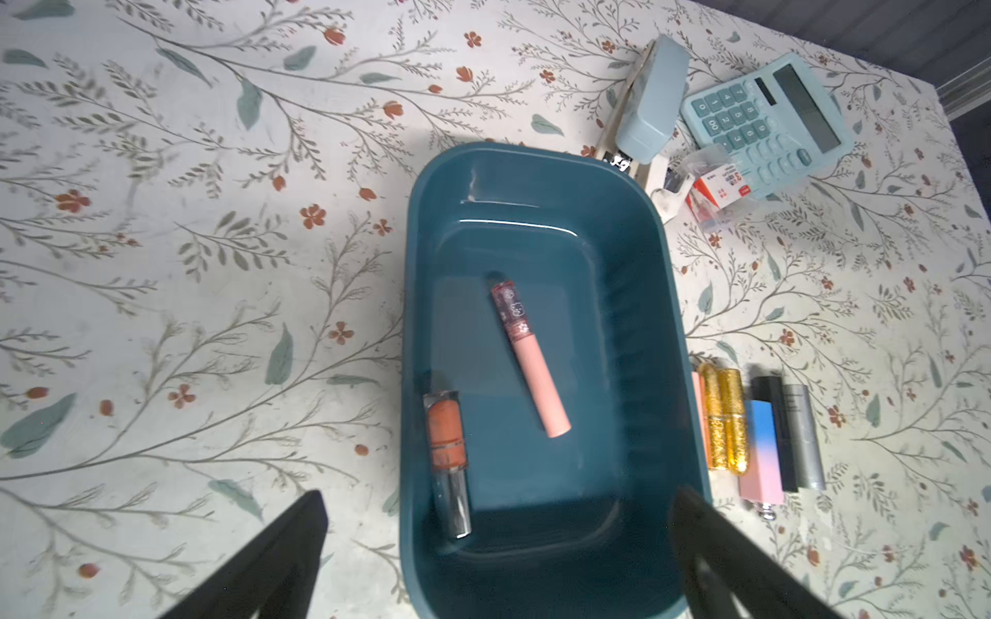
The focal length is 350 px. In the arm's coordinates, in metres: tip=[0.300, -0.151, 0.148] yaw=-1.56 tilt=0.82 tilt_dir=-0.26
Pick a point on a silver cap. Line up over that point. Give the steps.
Silver cap: at (447, 451)
Going straight down, the gripper lands at: (442, 466)
Offset right in the image ≈ 0.003 m
Offset up in the image ≈ 0.007 m
Image right, in the arm's axes = (cos(yaw), sin(yaw)) = (cos(-1.56), sin(-1.56)) = (0.011, -1.000)
Image up, in the arm's axes = (-sin(yaw), cos(yaw)) = (1.000, 0.011)
Move = offset right × image right + offset up × image up = 0.003 × (0.011, -1.000) + 0.007 × (1.000, 0.011) = (0.007, -0.003) m
Target = tip + move = (0.300, -0.151) + (0.007, -0.003) = (0.307, -0.154) m
Distance to move = √(0.007² + (-0.003)²) = 0.008 m
Lined up to begin with (within 0.02 m)? 0.008 < 0.02, so yes
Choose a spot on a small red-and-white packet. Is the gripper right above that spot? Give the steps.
Small red-and-white packet: at (718, 188)
Going straight down, the gripper lands at: (442, 466)
Offset right in the image ≈ 0.238 m
Offset up in the image ≈ 0.209 m
Image right, in the arm's axes = (cos(yaw), sin(yaw)) = (cos(-1.56), sin(-1.56)) = (0.011, -1.000)
Image up, in the arm's axes = (-sin(yaw), cos(yaw)) = (1.000, 0.011)
Move = offset right × image right + offset up × image up = 0.238 × (0.011, -1.000) + 0.209 × (1.000, 0.011) = (0.212, -0.236) m
Target = tip + move = (0.300, -0.151) + (0.212, -0.236) = (0.512, -0.387) m
Distance to move = √(0.212² + (-0.236)²) = 0.317 m
Lined up (within 0.02 m)? 0.317 ≥ 0.02, so no
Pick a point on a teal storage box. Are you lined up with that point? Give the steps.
Teal storage box: at (590, 321)
Going straight down, the gripper lands at: (442, 466)
Offset right in the image ≈ 0.113 m
Offset up in the image ≈ 0.091 m
Image right, in the arm's axes = (cos(yaw), sin(yaw)) = (cos(-1.56), sin(-1.56)) = (0.011, -1.000)
Image up, in the arm's axes = (-sin(yaw), cos(yaw)) = (1.000, 0.011)
Move = offset right × image right + offset up × image up = 0.113 × (0.011, -1.000) + 0.091 × (1.000, 0.011) = (0.092, -0.112) m
Target = tip + move = (0.300, -0.151) + (0.092, -0.112) = (0.392, -0.263) m
Distance to move = √(0.092² + (-0.112)²) = 0.145 m
Lined up (within 0.02 m)? 0.145 ≥ 0.02, so no
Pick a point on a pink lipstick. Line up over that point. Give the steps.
Pink lipstick: at (529, 358)
Going straight down, the gripper lands at: (442, 466)
Offset right in the image ≈ 0.057 m
Offset up in the image ≈ 0.060 m
Image right, in the arm's axes = (cos(yaw), sin(yaw)) = (cos(-1.56), sin(-1.56)) = (0.011, -1.000)
Image up, in the arm's axes = (-sin(yaw), cos(yaw)) = (1.000, 0.011)
Move = offset right × image right + offset up × image up = 0.057 × (0.011, -1.000) + 0.060 × (1.000, 0.011) = (0.061, -0.056) m
Target = tip + move = (0.300, -0.151) + (0.061, -0.056) = (0.361, -0.207) m
Distance to move = √(0.061² + (-0.056)²) = 0.083 m
Lined up to begin with (within 0.02 m)? 0.083 ≥ 0.02, so no
